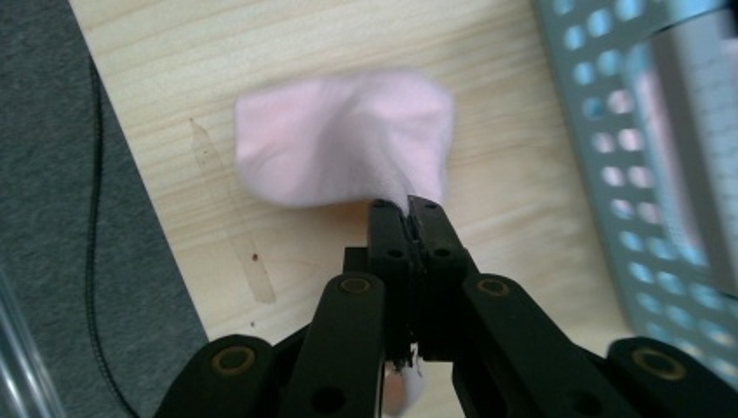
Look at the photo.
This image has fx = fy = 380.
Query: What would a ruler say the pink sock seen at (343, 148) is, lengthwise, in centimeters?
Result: 9.4 cm
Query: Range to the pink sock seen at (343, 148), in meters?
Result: 0.152 m
